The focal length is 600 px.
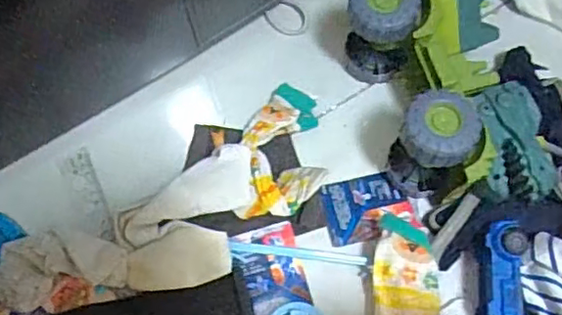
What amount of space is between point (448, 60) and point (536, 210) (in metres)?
0.151

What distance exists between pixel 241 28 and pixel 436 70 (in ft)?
0.708

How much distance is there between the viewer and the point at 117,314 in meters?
0.504

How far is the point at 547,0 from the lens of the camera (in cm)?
60.0

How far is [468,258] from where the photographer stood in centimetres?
52.4

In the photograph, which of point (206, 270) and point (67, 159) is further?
point (67, 159)

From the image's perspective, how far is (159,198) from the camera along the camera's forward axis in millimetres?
523

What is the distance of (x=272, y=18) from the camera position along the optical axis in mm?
615

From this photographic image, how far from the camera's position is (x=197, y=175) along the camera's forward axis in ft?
1.683

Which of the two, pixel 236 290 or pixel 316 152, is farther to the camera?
pixel 316 152

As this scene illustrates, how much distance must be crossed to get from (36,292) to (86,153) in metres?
0.138

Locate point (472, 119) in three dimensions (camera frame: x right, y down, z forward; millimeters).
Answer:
(148, -29, 465)

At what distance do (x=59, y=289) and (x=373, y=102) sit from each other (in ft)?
1.088

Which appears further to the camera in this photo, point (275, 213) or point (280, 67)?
point (280, 67)

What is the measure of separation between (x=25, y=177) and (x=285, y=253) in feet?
0.840

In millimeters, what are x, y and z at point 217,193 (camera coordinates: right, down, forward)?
(-54, 31, 518)

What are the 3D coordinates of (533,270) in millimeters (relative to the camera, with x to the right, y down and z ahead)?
(209, 94, 499)

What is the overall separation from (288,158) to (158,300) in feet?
0.558

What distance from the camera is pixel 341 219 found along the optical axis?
537mm

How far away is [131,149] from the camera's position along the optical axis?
0.575 m

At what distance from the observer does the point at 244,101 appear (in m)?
0.599
